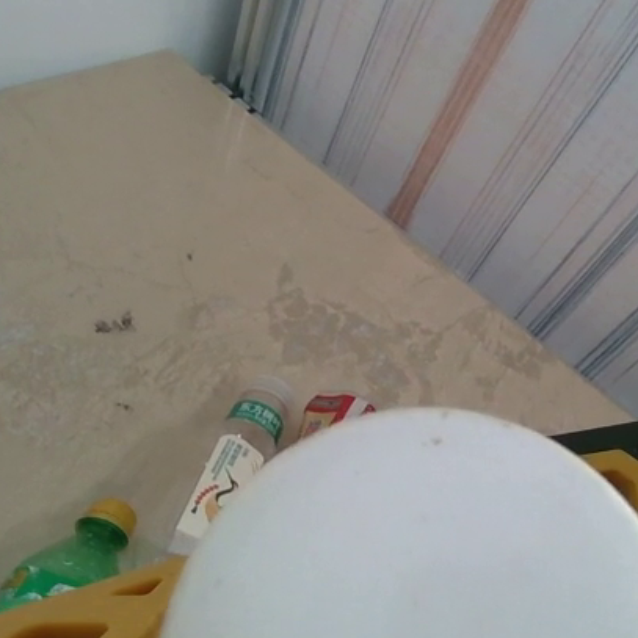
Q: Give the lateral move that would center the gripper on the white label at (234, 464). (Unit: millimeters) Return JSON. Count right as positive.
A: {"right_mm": -106}
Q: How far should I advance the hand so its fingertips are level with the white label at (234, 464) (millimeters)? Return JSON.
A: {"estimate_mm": 243}
